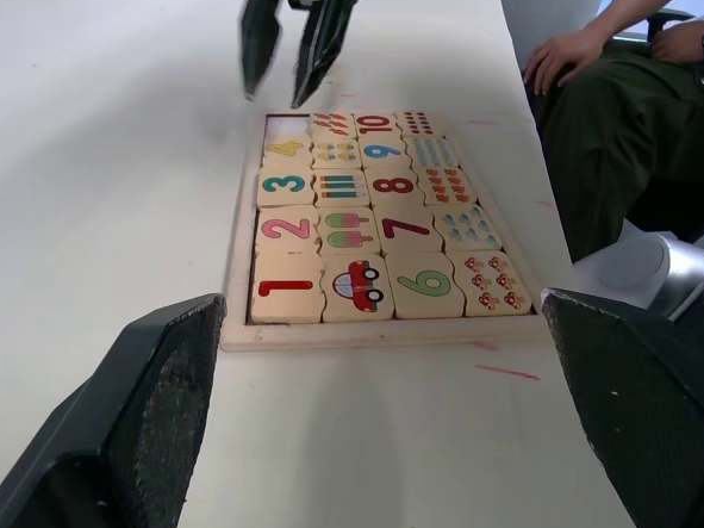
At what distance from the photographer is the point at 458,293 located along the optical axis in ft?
0.625

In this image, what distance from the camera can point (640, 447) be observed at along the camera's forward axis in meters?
0.072

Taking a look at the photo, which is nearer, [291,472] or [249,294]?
[291,472]

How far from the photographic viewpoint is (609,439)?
0.080 meters

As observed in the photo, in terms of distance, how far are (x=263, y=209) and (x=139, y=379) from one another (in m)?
0.169

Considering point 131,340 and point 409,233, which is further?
point 409,233

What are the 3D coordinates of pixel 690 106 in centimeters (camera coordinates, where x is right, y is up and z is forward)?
(58.1, 27.0, 80.5)

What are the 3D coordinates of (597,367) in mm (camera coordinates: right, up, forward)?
(44, -18, 84)

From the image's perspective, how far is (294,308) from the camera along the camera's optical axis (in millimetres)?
179

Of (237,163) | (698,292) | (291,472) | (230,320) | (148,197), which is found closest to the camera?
(291,472)

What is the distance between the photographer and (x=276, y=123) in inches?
11.98

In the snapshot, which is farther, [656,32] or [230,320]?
[656,32]

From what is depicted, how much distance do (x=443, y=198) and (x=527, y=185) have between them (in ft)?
0.194

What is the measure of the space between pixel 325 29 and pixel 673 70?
0.876 metres

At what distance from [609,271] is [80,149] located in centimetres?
42.2

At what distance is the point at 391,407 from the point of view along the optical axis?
0.155 meters

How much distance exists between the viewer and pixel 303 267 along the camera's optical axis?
19.6 centimetres

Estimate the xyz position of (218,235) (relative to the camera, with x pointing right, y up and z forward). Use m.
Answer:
(-0.062, 0.013, 0.216)

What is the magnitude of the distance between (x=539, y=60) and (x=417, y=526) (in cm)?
100.5

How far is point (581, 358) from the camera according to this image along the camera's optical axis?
0.089 m

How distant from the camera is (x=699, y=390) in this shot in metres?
0.062

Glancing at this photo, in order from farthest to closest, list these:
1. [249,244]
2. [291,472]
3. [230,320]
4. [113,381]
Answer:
1. [249,244]
2. [230,320]
3. [291,472]
4. [113,381]

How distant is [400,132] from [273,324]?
6.67 inches
